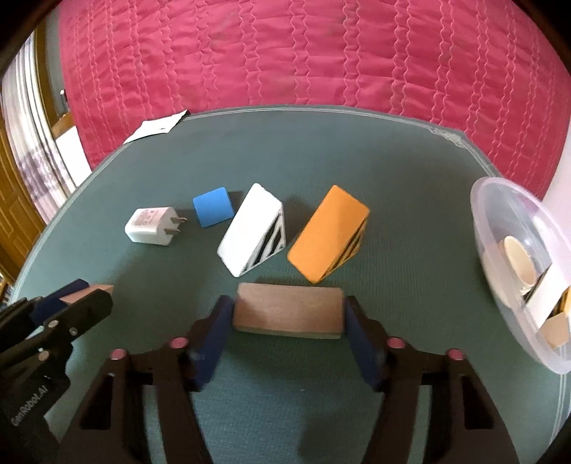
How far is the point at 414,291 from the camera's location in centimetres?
12.8

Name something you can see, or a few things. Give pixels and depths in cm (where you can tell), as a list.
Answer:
- paper (156, 127): 38.7 cm
- orange wedge (327, 232): 13.3 cm
- white wedge (249, 228): 13.8 cm
- red quilt (285, 53): 31.4 cm
- clear bowl (500, 199)

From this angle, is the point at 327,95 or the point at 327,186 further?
the point at 327,95

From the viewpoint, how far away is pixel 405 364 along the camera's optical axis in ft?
0.20

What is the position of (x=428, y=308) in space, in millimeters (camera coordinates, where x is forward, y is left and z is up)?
(118, -93, -44)

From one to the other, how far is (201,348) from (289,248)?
98mm

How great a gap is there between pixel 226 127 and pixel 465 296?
1.295 ft

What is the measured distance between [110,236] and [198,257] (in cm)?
12.5

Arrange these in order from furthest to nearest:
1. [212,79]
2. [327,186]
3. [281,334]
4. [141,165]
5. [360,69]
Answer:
1. [212,79]
2. [360,69]
3. [141,165]
4. [327,186]
5. [281,334]

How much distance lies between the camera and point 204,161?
253mm

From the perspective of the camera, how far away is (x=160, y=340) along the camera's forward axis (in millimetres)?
114

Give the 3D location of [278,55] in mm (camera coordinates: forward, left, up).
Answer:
(318, 17, 368)

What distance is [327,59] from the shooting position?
0.31 meters

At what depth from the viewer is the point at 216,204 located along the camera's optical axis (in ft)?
0.57

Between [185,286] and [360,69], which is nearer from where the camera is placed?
[185,286]

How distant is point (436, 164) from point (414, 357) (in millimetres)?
274

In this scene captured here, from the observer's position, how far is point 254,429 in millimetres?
82

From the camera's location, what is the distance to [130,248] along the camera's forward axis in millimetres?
167
